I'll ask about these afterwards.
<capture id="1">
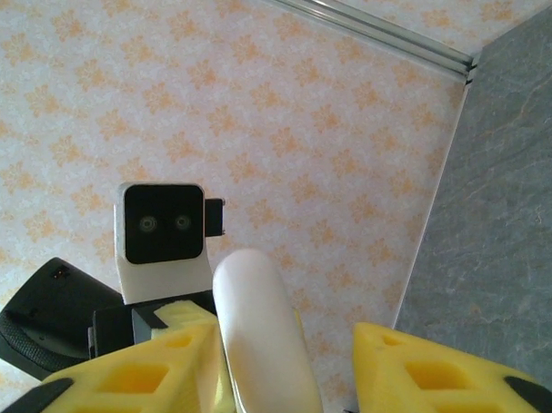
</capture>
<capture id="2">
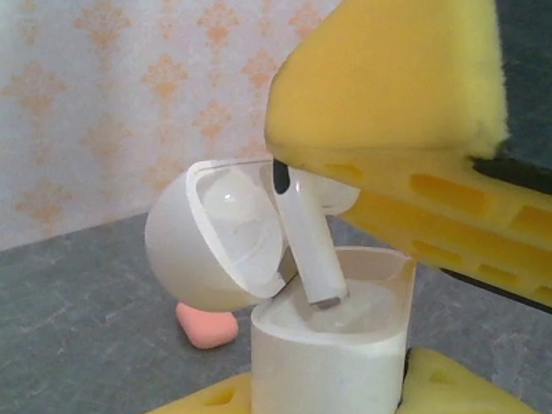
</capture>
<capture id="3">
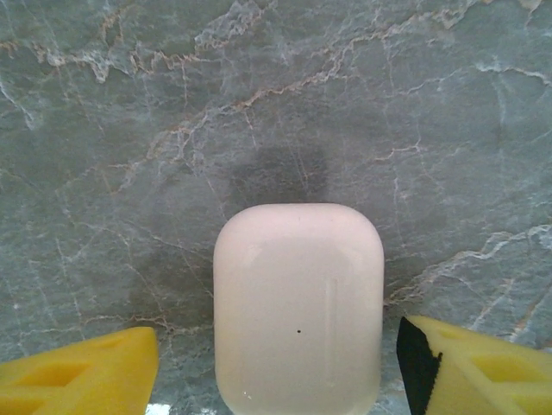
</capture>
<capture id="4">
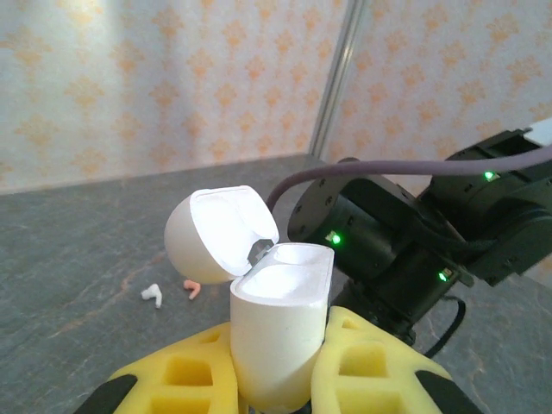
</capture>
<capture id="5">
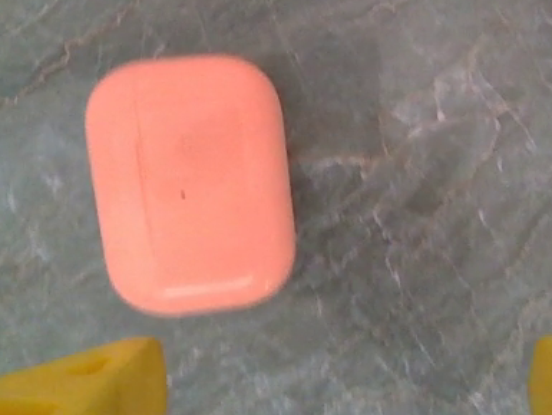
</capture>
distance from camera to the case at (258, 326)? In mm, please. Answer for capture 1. 92
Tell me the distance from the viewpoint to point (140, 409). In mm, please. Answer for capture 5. 90
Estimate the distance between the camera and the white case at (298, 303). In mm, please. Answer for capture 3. 78
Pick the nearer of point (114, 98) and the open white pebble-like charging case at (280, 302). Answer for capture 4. open white pebble-like charging case at (280, 302)
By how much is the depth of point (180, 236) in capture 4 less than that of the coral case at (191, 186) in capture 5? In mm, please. 58
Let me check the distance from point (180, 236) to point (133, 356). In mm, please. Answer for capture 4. 341
